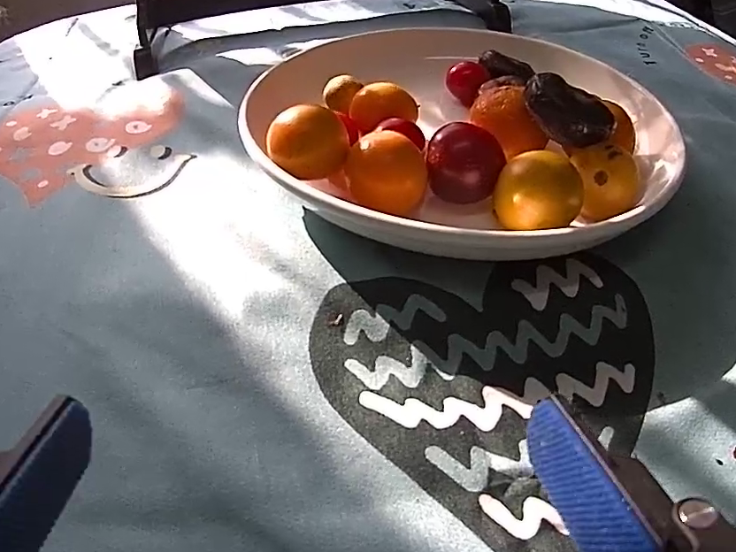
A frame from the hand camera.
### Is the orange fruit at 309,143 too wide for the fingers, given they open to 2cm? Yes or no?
yes

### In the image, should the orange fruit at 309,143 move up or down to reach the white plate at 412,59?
up

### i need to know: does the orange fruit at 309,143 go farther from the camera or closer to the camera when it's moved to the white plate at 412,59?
farther

